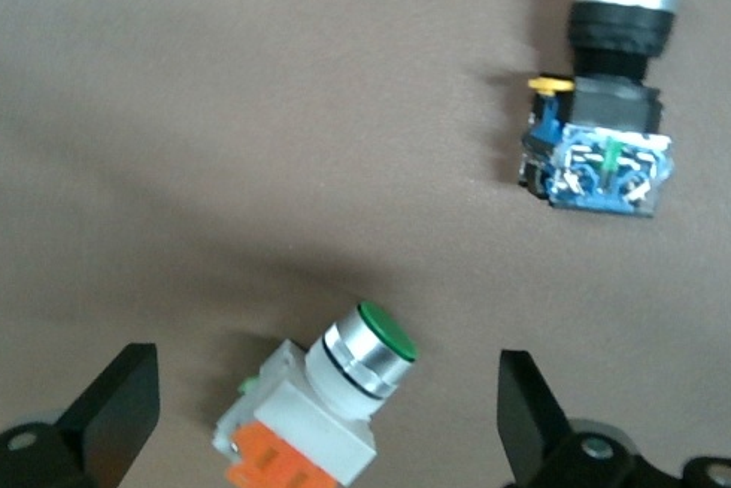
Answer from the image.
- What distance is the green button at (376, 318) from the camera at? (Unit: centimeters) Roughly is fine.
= 18
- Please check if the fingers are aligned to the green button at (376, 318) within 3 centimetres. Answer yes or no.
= yes
